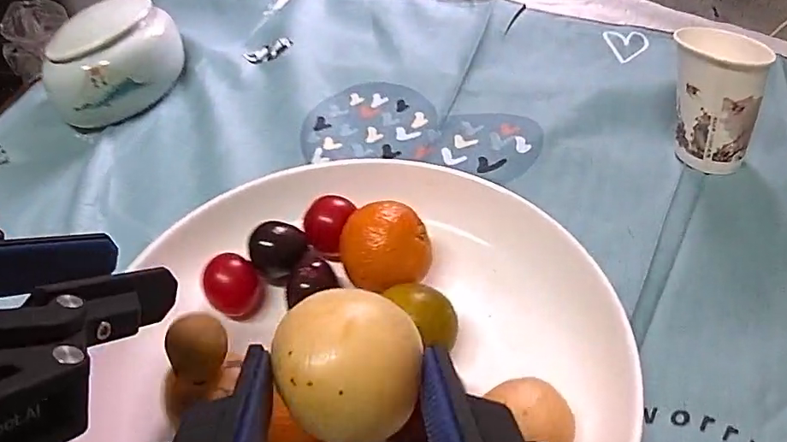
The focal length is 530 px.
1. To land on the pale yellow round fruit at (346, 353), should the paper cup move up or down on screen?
down
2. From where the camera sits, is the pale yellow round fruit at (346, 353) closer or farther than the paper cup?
closer
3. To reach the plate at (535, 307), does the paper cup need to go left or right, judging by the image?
left
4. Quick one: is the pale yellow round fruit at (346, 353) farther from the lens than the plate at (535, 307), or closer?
closer
